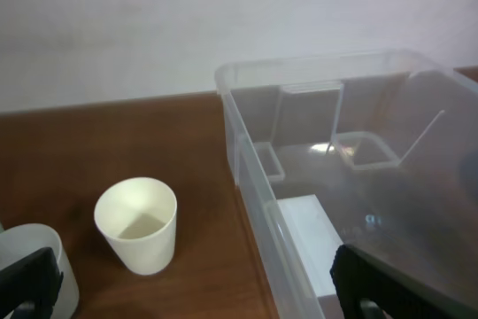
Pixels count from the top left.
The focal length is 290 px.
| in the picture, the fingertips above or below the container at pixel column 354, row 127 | Below |
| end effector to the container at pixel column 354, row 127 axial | 36.2cm |
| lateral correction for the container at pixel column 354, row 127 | Right |
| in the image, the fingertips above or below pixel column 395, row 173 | Below |
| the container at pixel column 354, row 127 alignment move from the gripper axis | Right by 24.6cm; down by 8.0cm |
